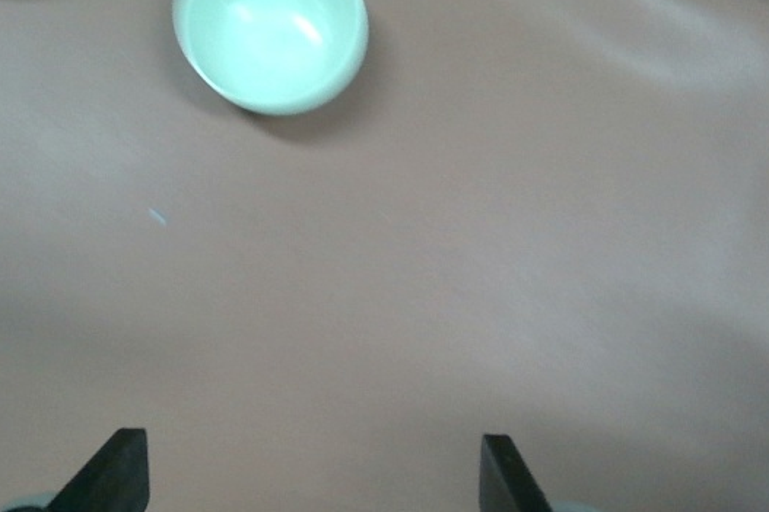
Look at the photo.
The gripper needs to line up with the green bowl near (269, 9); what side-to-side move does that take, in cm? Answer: Left by 5.5 cm
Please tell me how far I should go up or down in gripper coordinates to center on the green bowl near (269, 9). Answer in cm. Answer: Up by 22.9 cm
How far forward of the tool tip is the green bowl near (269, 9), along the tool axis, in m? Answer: 0.307 m
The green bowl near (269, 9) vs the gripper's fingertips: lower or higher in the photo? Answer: Higher
